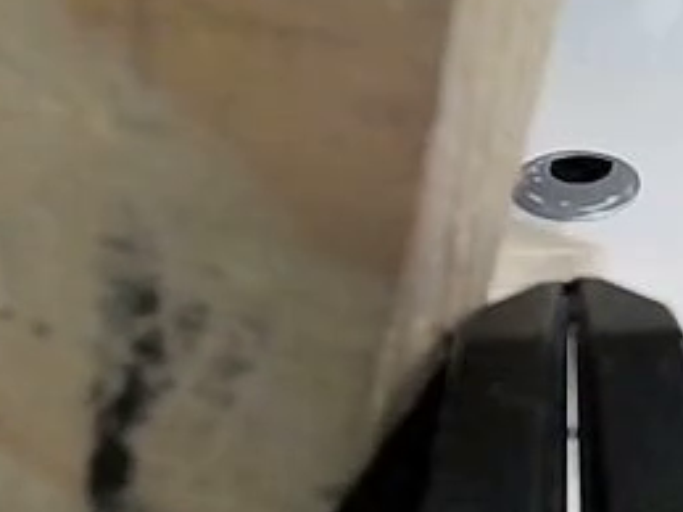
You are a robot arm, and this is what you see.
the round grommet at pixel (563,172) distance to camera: 0.36 metres
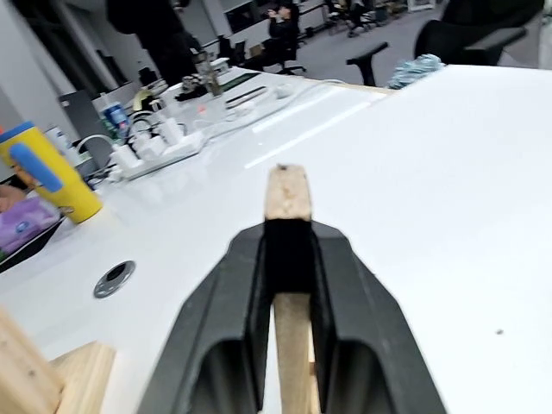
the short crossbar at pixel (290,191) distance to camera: 0.08 metres
